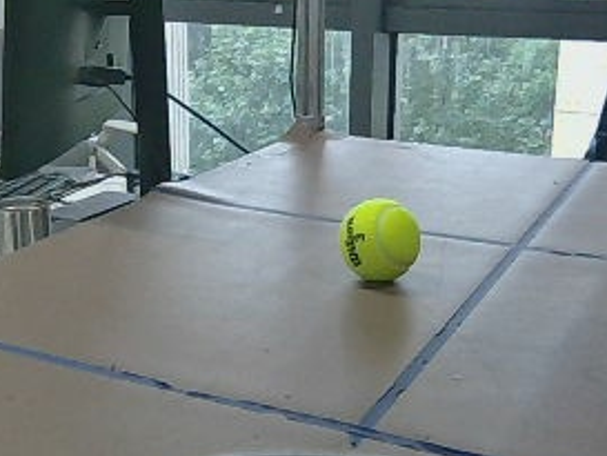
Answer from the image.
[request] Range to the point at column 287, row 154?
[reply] 1325 mm
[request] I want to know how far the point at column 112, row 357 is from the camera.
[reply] 705 mm
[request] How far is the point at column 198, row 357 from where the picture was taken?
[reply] 708 mm
